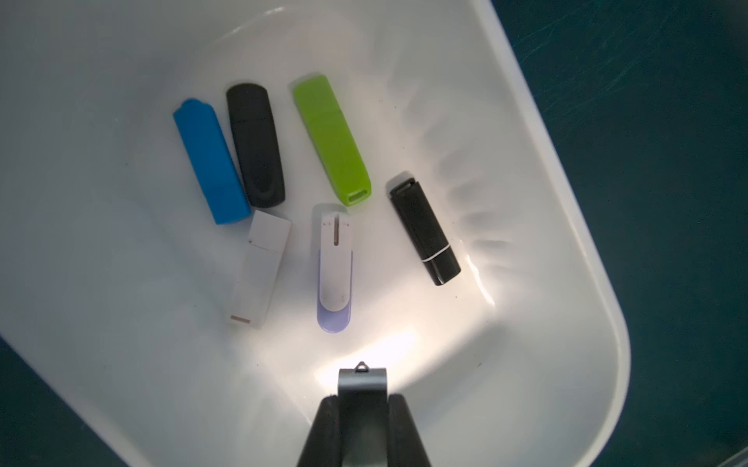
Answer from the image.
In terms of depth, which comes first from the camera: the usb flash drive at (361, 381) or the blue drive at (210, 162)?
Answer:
The usb flash drive is in front.
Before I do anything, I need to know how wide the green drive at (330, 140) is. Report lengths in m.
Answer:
Best guess: 0.019 meters.
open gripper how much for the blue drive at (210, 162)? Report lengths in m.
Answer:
The blue drive at (210, 162): about 0.018 meters.
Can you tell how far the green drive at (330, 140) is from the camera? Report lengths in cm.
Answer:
It's 12.9 centimeters away.
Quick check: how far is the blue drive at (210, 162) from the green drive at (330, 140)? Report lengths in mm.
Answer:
About 57 millimeters.
